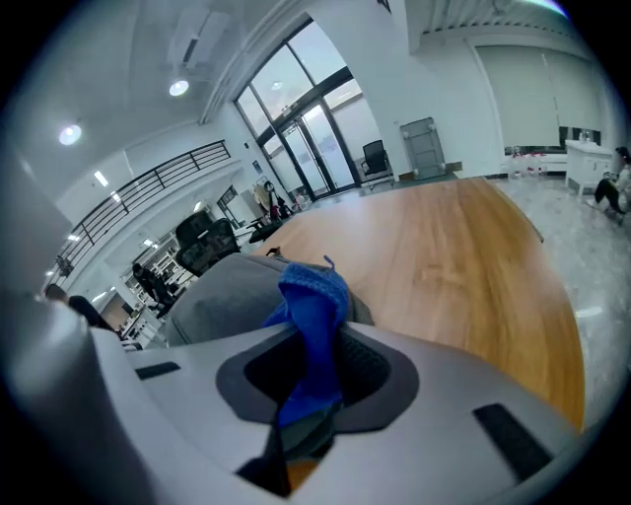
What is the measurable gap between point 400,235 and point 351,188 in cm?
393.6

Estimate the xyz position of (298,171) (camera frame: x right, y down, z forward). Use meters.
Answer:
(-0.570, -2.344, 4.264)

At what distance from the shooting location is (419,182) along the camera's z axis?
7.796 ft

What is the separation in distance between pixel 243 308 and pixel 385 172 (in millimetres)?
3672

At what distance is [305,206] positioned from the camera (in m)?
4.540

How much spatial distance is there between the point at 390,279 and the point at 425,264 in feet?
0.230

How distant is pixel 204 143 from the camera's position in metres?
3.729

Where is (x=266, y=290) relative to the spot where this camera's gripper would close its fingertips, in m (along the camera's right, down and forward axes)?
(-0.063, 0.007, 0.092)

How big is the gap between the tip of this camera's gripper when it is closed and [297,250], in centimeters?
42.9

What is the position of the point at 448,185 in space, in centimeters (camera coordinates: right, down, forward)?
(45.4, -21.3, 39.5)

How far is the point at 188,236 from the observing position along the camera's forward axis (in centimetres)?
89.7

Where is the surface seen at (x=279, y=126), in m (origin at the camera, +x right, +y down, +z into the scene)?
(-1.078, -3.491, 3.550)

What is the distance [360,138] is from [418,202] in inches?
137.97

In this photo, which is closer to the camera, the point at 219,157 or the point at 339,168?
the point at 339,168

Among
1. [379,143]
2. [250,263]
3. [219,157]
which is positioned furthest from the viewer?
[219,157]

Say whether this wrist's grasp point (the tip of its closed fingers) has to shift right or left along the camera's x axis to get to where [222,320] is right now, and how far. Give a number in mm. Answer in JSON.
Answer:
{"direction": "left", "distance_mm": 120}

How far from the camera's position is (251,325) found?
0.165 m

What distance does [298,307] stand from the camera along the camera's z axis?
9.7cm

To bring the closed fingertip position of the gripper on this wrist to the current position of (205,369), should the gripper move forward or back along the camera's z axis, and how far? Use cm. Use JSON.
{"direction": "back", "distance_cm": 6.2}

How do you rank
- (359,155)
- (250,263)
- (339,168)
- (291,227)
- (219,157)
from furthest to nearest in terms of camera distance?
(219,157) → (339,168) → (359,155) → (291,227) → (250,263)

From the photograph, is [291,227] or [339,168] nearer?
[291,227]

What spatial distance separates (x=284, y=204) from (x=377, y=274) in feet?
15.833

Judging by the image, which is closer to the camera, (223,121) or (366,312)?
(366,312)

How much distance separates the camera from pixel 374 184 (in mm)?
3367

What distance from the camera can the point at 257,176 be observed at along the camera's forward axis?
4.640m

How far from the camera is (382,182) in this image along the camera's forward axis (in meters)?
3.225

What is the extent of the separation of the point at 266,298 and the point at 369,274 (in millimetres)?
196
